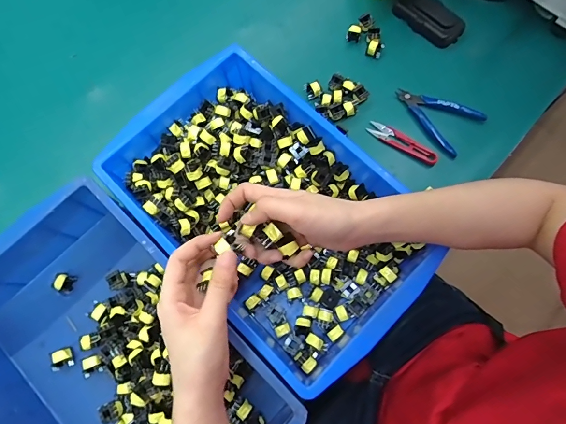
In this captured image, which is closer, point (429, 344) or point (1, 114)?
point (429, 344)

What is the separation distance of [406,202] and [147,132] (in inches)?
12.45

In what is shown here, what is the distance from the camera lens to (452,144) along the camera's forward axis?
0.497 metres

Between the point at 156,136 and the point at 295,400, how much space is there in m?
0.339

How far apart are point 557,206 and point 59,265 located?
0.573 m

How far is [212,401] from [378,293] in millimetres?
212

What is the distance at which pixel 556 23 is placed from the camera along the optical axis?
0.501 metres

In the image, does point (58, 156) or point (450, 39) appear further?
point (58, 156)

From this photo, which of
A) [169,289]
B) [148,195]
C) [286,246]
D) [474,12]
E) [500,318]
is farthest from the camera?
[500,318]

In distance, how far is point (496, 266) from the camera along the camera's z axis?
52.9cm

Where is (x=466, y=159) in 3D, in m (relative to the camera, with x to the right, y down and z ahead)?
(0.253, -0.073, 0.505)

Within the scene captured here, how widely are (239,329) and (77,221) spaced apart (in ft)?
0.806

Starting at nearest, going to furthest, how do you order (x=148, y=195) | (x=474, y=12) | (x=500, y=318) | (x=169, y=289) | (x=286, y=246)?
(x=169, y=289) < (x=286, y=246) < (x=148, y=195) < (x=474, y=12) < (x=500, y=318)

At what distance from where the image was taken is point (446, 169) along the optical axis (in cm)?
49.7

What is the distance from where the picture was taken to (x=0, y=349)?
45.5cm

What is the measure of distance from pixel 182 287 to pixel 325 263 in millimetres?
192

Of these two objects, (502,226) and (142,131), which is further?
(142,131)

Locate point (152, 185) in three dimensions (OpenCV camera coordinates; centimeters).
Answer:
(-15.7, -3.3, 45.2)

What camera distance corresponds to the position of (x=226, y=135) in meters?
0.459

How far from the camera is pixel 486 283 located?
566mm

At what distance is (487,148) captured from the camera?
0.518 metres

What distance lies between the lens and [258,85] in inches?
18.89

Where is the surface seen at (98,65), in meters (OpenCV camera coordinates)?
(-0.327, -0.261, 0.664)
